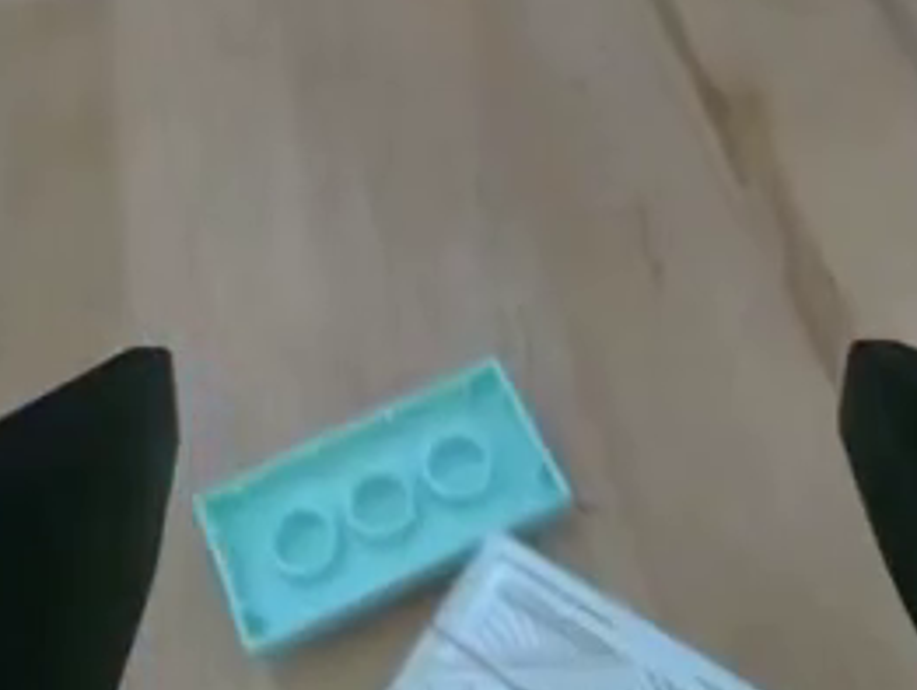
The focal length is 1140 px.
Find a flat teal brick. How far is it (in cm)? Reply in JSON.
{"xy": [386, 502], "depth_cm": 20.8}
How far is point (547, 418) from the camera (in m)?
0.225
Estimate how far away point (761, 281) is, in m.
0.235
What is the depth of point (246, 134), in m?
0.278
